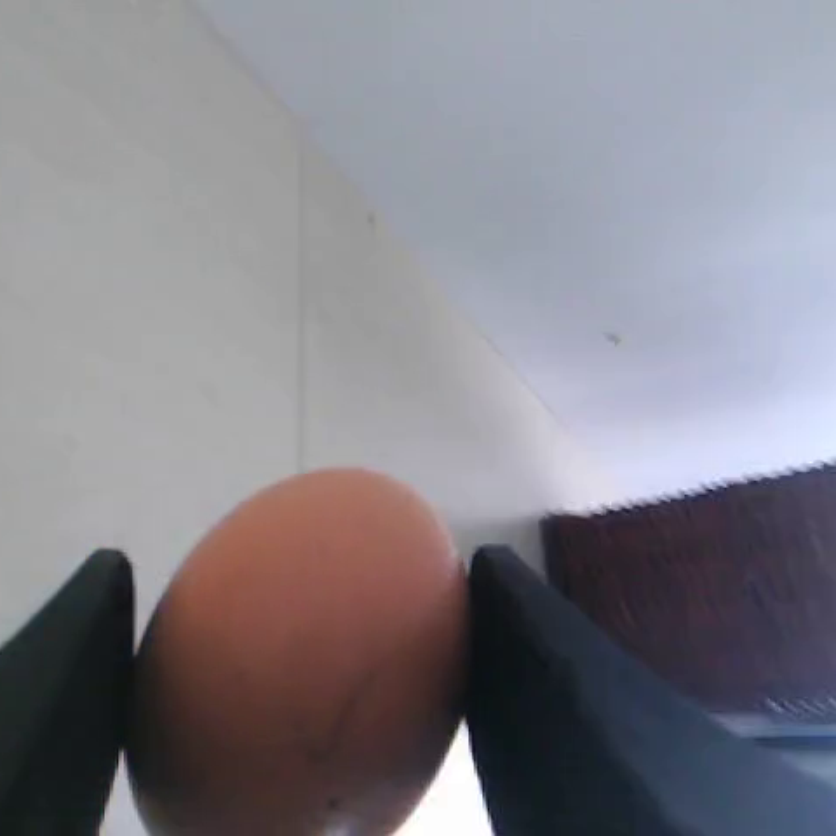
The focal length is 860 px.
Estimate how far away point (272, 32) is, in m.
0.512
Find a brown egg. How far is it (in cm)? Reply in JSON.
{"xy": [298, 674], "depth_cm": 9.2}
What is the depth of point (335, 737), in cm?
9.1
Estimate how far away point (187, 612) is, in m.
0.100
